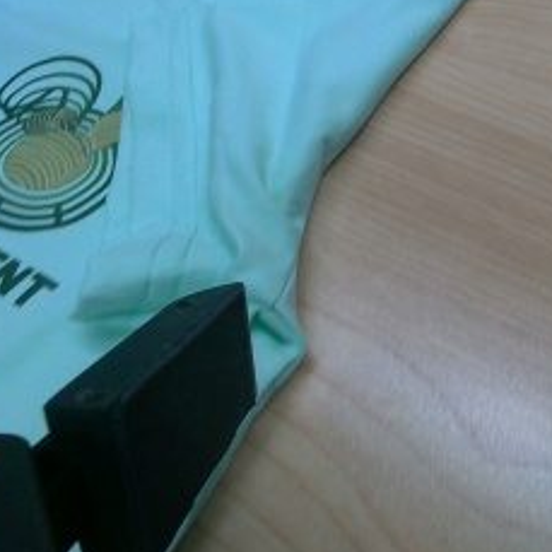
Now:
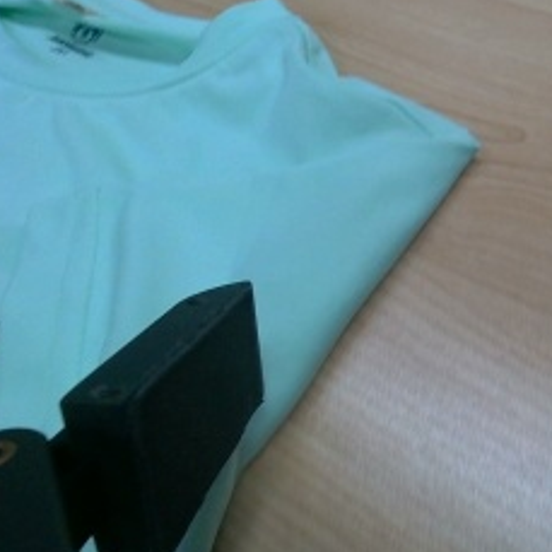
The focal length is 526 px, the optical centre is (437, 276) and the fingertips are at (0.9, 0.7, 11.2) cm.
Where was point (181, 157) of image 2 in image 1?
out of view
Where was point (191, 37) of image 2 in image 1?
out of view
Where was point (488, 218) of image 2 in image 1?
[489, 26]
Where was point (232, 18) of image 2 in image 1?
out of view
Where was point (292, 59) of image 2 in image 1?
out of view
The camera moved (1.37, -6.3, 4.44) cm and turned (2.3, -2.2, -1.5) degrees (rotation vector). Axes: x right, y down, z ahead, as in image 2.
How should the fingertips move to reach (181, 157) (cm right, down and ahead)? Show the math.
In image 1: out of view, so can't triangulate
Estimated depth ≈ 15.0 cm
Right of the camera = (x - centre x) · depth / focal length = (181 - 437) · 15.0 / 526 = -7.3 cm
Down from the camera = (y - centre y) · depth / focal length = (157 - 276) · 15.0 / 526 = -3.4 cm
Offset = (right, down, depth) - fingertips = (-7.3, -3.4, 15.0) - (0.9, 0.7, 11.2) = (-8.2, -4.1, 3.8) cm
Would closing now pinch that exact spot? no
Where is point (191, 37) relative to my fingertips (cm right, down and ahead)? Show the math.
In image 1: out of view, so can't triangulate
Estimated depth ≈ 17.5 cm
Right of the camera = (x - centre x) · depth / focal length = (191 - 437) · 17.5 / 526 = -8.2 cm
Down from the camera = (y - centre y) · depth / focal length = (37 - 276) · 17.5 / 526 = -8.0 cm
Offset = (right, down, depth) - fingertips = (-8.2, -8.0, 17.5) - (0.9, 0.7, 11.2) = (-9.1, -8.7, 6.3) cm
Would closing now pinch that exact spot? no
